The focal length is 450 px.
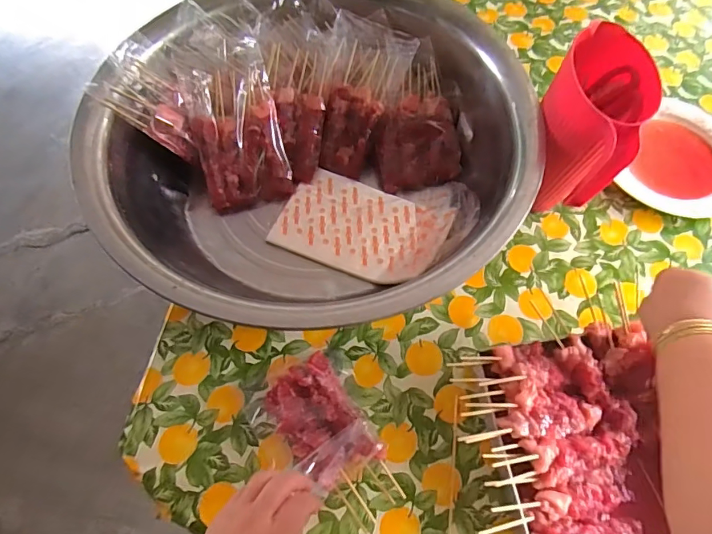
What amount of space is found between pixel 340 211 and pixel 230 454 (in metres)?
0.370

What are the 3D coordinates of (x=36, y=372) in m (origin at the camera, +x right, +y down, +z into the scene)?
(-0.931, 0.307, 1.302)

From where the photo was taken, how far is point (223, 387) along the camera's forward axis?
58.3 centimetres

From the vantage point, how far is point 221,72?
0.677 m

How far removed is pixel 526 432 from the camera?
503 millimetres

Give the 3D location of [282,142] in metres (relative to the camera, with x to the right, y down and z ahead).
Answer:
(-0.114, -0.195, 0.698)

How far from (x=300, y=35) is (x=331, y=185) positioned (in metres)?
0.251

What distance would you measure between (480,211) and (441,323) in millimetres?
162

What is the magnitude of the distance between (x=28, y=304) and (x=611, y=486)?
4.877 feet

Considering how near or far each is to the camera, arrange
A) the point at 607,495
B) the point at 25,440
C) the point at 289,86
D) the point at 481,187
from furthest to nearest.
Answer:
the point at 25,440, the point at 289,86, the point at 481,187, the point at 607,495

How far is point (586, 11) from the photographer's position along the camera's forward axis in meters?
0.935

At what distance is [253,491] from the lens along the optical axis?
43.4cm

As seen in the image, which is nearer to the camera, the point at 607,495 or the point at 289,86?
the point at 607,495

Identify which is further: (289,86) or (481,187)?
(289,86)

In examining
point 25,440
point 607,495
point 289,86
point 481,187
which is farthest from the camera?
point 25,440

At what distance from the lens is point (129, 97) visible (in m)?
0.628

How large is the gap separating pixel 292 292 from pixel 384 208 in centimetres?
19.4

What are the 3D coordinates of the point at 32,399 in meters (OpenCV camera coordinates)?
(-0.940, 0.384, 1.298)

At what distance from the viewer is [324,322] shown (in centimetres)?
48.8

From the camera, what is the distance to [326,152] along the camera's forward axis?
72.5 centimetres

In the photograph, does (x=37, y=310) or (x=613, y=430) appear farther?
(x=37, y=310)

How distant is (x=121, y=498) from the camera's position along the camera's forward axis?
3.826ft

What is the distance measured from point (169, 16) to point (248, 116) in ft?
0.635
